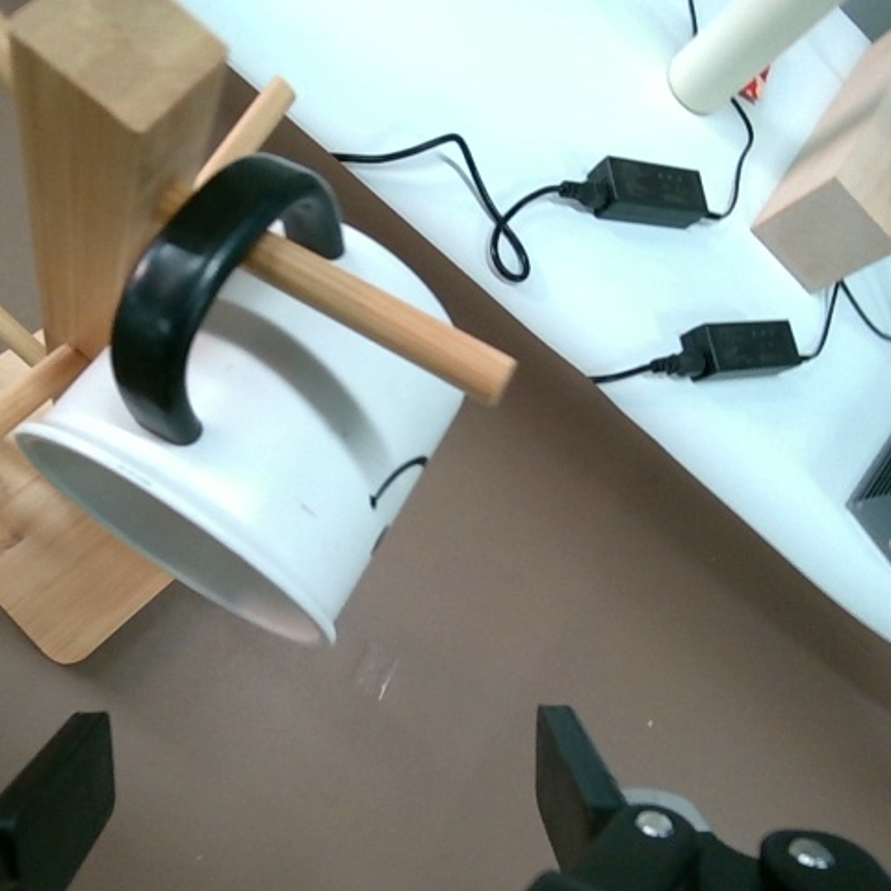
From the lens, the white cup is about 6 inches away.
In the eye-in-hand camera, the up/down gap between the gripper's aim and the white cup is 2 inches up.
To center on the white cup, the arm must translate left.
